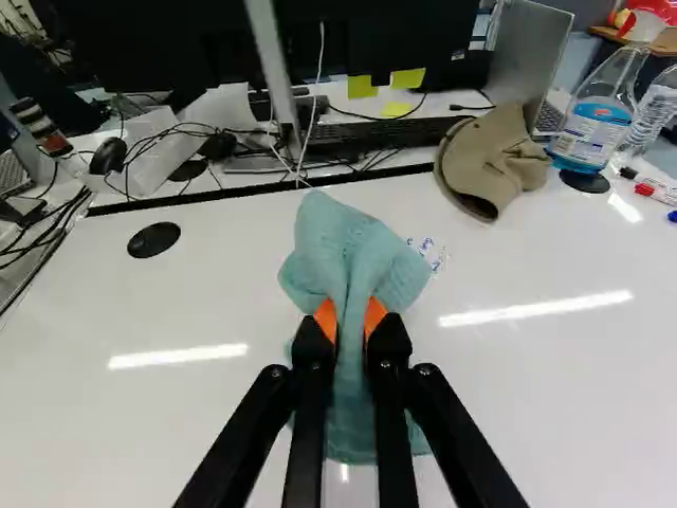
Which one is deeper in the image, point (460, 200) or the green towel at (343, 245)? Point (460, 200)
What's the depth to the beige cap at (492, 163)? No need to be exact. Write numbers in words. Nineteen inches
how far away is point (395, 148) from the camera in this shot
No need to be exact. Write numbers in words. Twenty-three inches
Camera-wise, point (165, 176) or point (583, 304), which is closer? Point (583, 304)
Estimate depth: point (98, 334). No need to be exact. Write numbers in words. Thirteen inches
